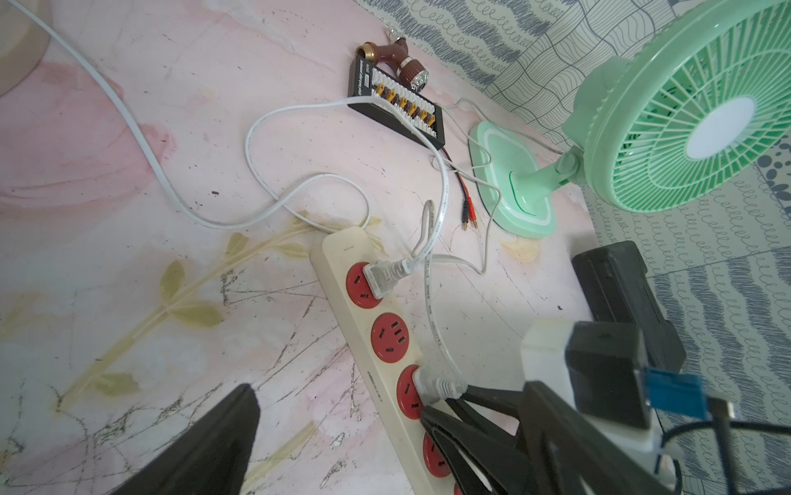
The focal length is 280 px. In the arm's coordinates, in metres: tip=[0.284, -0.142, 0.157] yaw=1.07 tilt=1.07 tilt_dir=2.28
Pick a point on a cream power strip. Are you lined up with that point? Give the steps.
Cream power strip: at (338, 252)
Going straight down, the gripper lands at: (285, 399)
Offset right in the picture: about 0.017 m
Offset up in the picture: about 0.100 m
Picture right, in the arm's axes = (cos(yaw), sin(yaw)) = (cos(1.07), sin(1.07)) = (0.480, 0.877)
Picture up, in the arm's axes = (-sin(yaw), cos(yaw)) = (-0.877, 0.480)
Move = offset right * picture right + offset up * picture up = 0.017 * (0.480, 0.877) + 0.100 * (-0.877, 0.480) = (-0.080, 0.063) m
Target = tip + move = (0.284, -0.142) + (-0.080, 0.063) = (0.204, -0.079) m
Length of the move = sqrt((-0.080)^2 + 0.063^2) = 0.102 m
Lined up (within 0.02 m)? 0.102 >= 0.02, so no
